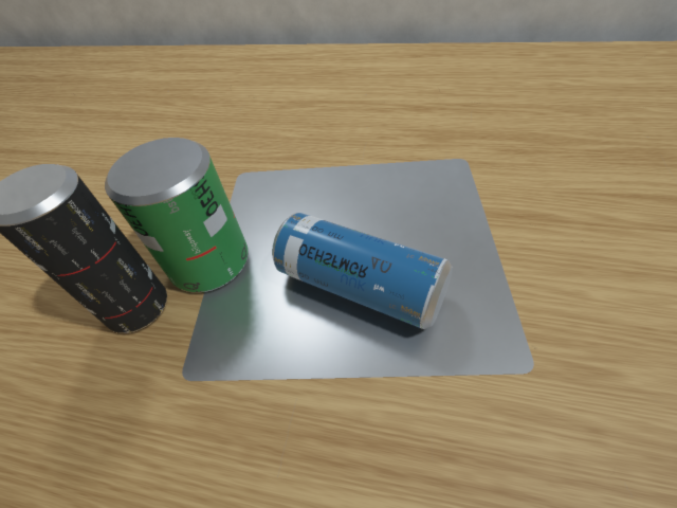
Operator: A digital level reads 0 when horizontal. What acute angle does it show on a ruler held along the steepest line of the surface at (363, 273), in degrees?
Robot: 41
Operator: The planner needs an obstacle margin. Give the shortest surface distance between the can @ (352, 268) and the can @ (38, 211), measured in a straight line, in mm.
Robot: 96
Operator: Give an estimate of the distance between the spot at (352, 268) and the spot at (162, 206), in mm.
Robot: 135
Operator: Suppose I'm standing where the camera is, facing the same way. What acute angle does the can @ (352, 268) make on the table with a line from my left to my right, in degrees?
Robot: 28
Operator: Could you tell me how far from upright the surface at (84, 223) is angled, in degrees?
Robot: 0
